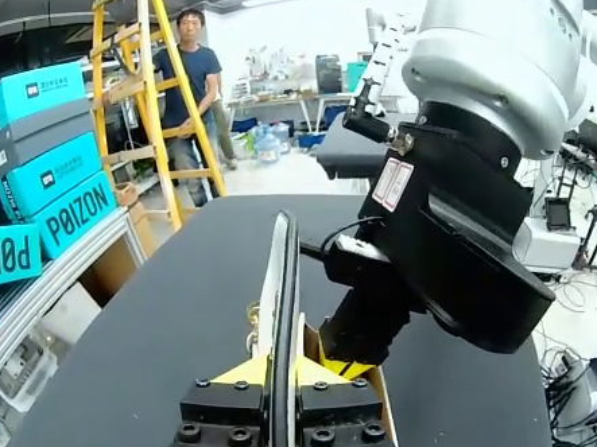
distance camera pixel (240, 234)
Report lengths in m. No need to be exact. 0.6m
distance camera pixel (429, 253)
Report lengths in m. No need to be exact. 0.1m
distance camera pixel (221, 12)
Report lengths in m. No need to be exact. 4.2m
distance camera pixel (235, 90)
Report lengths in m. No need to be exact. 4.8m
